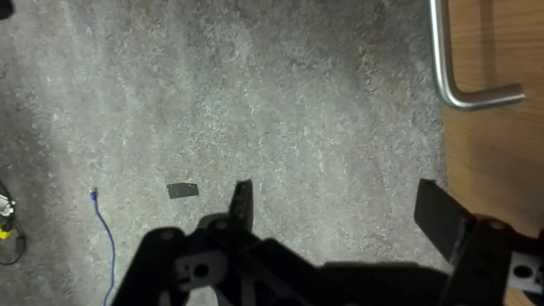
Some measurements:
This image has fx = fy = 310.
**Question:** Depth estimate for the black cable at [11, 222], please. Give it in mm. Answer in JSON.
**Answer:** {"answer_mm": 1093}

